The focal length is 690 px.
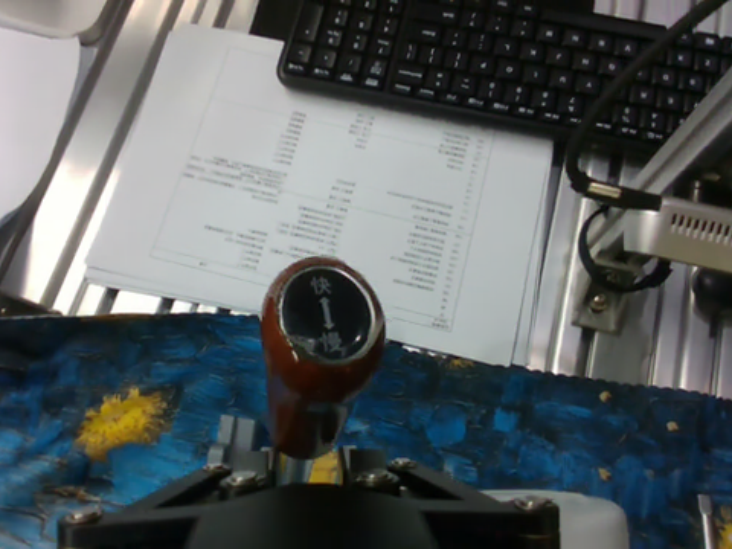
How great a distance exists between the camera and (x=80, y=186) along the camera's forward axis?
491 mm

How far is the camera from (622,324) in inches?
18.44

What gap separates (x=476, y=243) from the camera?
48.4cm

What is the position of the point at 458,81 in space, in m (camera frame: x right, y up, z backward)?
(0.066, 0.140, -0.503)

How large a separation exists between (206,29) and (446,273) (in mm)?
272

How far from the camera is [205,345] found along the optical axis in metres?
0.451

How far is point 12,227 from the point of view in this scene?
479 millimetres

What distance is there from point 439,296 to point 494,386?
2.71 inches

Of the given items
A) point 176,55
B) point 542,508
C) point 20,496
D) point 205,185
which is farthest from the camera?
point 176,55

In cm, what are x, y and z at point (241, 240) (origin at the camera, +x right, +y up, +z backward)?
(-8.8, 2.4, -48.0)

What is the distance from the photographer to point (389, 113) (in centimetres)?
51.7

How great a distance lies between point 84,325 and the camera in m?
0.443

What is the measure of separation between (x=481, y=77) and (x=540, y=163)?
0.252 feet

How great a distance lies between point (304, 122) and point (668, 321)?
288 millimetres

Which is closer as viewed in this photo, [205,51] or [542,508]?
[542,508]

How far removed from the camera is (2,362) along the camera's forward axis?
17.43 inches

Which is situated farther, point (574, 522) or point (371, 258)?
point (371, 258)

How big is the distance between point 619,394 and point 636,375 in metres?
0.020

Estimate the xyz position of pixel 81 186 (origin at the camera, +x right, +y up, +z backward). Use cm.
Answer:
(-20.7, 6.4, -49.1)

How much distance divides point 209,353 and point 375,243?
0.448 feet

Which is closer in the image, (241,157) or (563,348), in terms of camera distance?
(563,348)

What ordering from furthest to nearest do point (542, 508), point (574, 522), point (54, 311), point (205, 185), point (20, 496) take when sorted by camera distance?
point (205, 185)
point (54, 311)
point (20, 496)
point (574, 522)
point (542, 508)

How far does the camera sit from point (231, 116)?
0.513 metres
